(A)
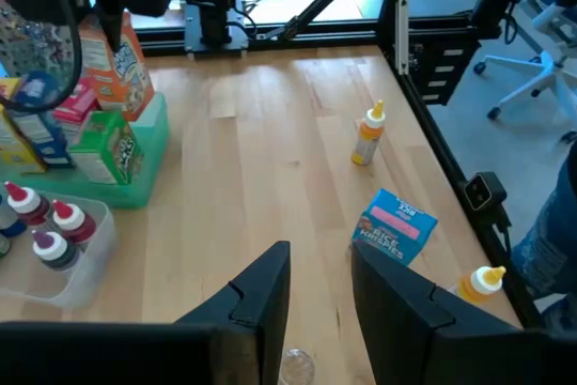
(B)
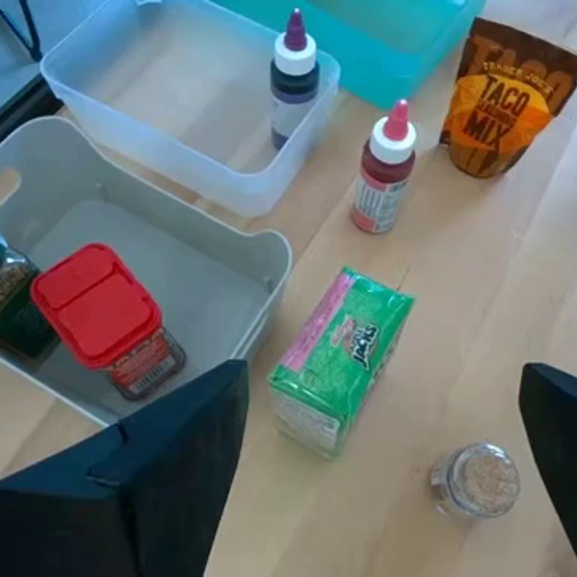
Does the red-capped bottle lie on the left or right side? Right
